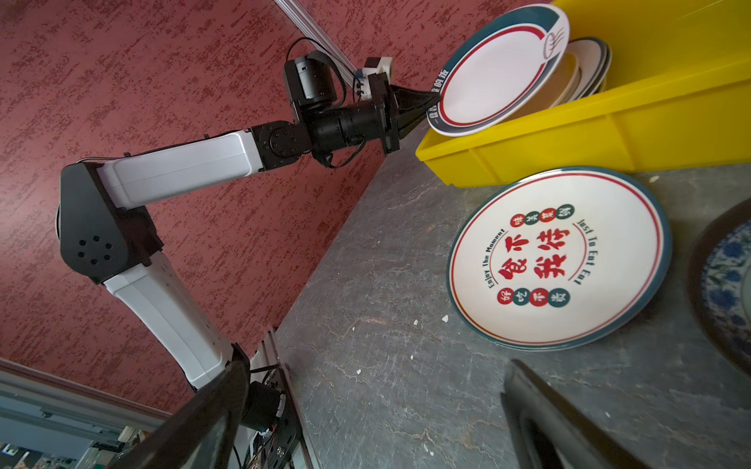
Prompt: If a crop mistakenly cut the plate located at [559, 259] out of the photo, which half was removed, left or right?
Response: right

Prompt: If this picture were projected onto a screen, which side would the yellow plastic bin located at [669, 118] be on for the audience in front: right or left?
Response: right

